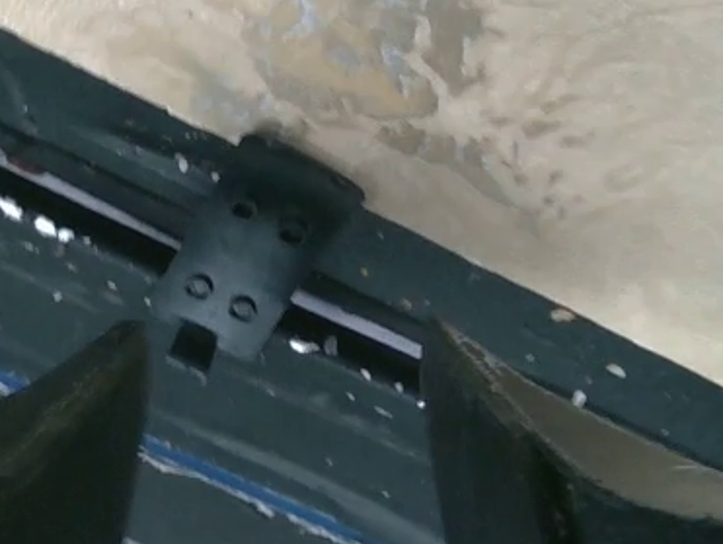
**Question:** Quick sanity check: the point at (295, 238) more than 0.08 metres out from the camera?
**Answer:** yes

